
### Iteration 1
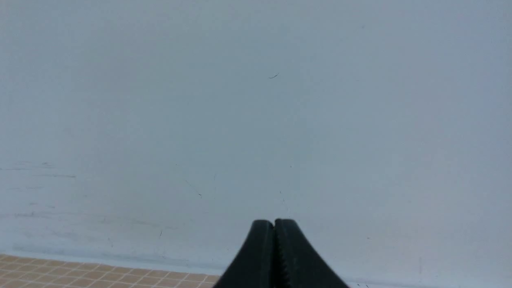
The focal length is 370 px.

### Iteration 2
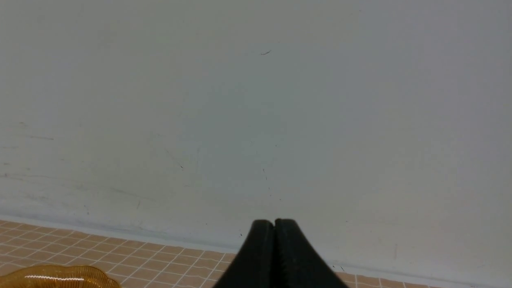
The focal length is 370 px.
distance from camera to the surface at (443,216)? About 0.758 m.
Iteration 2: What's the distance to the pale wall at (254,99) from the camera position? About 0.786 m.
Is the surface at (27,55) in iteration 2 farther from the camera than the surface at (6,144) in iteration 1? Yes.
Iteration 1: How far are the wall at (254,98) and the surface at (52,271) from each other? About 0.557 m.
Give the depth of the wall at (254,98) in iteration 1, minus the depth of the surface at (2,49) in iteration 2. -0.220 m.
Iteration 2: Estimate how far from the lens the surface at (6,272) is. About 0.709 m.
